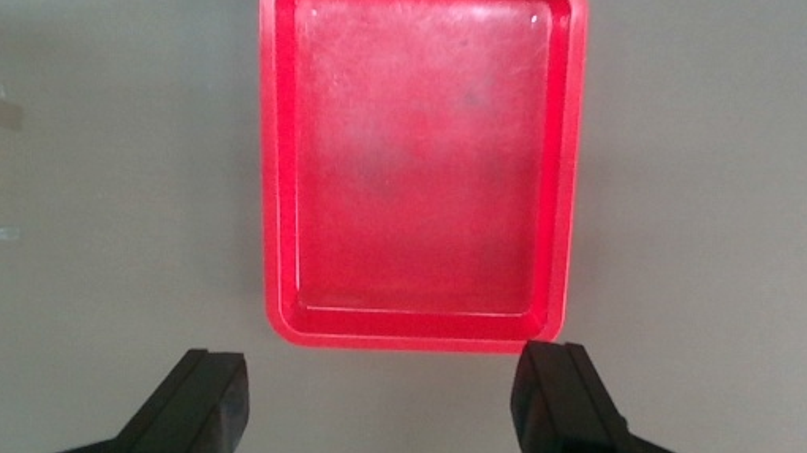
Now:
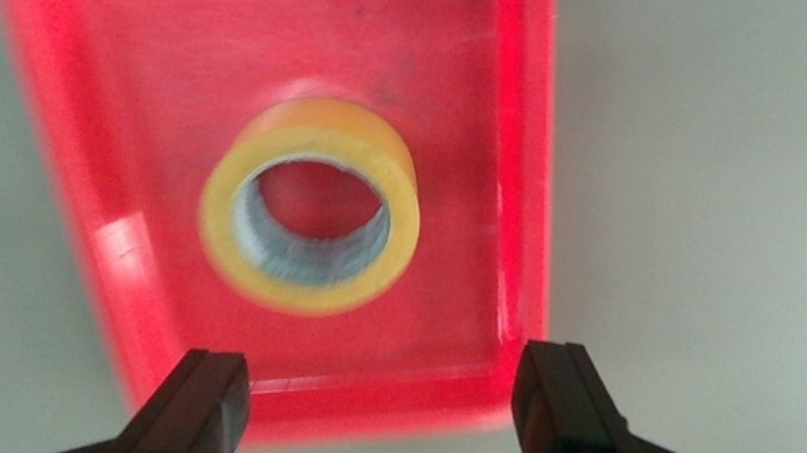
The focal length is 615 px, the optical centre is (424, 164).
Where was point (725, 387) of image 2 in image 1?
[699, 361]
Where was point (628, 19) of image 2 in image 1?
[632, 67]
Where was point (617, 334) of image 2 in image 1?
[617, 302]
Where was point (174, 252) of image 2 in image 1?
[312, 195]
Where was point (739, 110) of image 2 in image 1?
[706, 136]
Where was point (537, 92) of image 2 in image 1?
[570, 104]
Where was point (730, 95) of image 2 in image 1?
[699, 125]
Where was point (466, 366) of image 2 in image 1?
[502, 314]
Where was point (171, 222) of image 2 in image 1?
[315, 172]
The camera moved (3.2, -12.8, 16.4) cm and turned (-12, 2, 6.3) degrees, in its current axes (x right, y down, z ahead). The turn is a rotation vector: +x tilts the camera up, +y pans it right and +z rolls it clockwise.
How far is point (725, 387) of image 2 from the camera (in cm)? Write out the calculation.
Same point in image 1: (699, 361)
Lens distortion: small
Corrected for the turn = (699, 361) rotated by (12, -2, -6.3) degrees = (676, 196)
Disparity in y = 196 - 387 = -191 px
Pixels from centre = 196 - 164 = 32 px
Depth = (focal length * move down - pixels from centre * move ahead) / disparity = (615 * (-12.8) - 32 * 16.4) / (-191) = (-7872 - 524.8) / (-191) = -8396.8 / (-191) = 44.0 cm
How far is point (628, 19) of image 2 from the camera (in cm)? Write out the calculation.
Same point in image 1: (632, 67)
Lens distortion: small
Corrected for the turn = (632, 67) rotated by (12, -2, -6.3) degrees = (601, -92)
Disparity in y = -92 - 19 = -111 px
Pixels from centre = -92 - 164 = -256 px
Depth = (focal length * move down - pixels from centre * move ahead) / disparity = (615 * (-12.8) - (-256) * 16.4) / (-111) = (-7872 - (-4198.4)) / (-111) = -3673.6 / (-111) = 33.1 cm
